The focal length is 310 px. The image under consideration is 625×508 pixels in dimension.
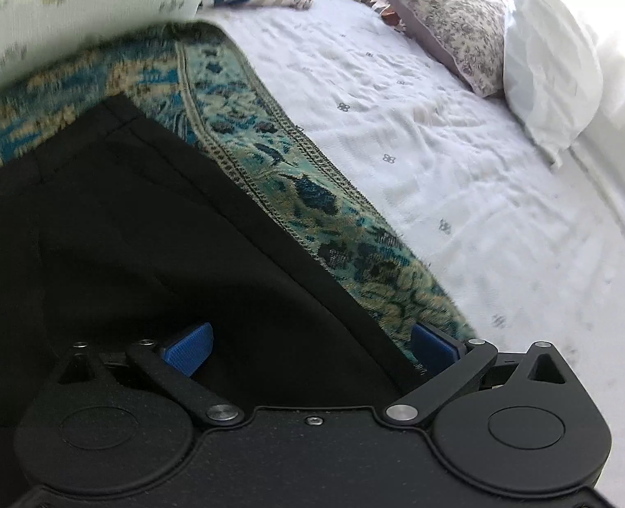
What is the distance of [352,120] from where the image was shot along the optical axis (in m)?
0.241

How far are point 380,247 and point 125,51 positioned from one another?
32.6cm

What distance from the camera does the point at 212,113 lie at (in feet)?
0.652

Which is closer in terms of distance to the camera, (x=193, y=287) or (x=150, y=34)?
(x=193, y=287)

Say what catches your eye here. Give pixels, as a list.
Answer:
- black pants (151, 237)

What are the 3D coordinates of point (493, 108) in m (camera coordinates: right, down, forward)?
(0.297, -0.238, 0.398)

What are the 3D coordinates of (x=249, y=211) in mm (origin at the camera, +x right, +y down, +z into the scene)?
(-33, -22, 155)

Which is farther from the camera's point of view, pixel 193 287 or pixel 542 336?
pixel 542 336

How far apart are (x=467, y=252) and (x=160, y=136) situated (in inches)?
8.59

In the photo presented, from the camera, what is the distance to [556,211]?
0.949ft

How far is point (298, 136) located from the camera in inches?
7.97

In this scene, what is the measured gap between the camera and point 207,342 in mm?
117

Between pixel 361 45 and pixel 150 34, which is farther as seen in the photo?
pixel 361 45

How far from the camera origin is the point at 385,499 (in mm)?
37

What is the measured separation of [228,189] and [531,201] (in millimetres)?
314

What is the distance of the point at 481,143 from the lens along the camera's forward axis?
30.1cm

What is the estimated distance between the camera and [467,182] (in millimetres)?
246

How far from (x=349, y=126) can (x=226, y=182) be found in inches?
4.95
